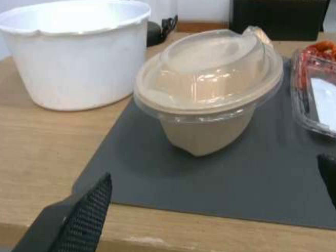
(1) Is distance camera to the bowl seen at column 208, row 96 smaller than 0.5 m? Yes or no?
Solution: Yes.
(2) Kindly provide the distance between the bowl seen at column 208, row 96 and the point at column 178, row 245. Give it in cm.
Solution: About 10.3 cm apart.
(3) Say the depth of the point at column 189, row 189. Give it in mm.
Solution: Estimated at 240 mm.
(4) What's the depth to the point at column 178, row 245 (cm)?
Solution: 19.6 cm, roughly.
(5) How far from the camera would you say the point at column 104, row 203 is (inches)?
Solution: I'd estimate 4.6 in.
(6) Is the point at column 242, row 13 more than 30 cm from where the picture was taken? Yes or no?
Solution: Yes.
